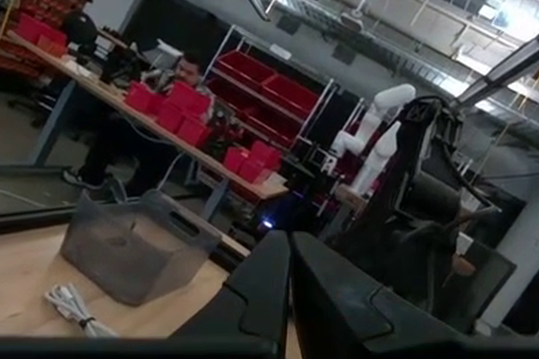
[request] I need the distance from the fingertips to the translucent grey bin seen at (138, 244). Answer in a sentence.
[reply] The translucent grey bin is 41.9 centimetres away.
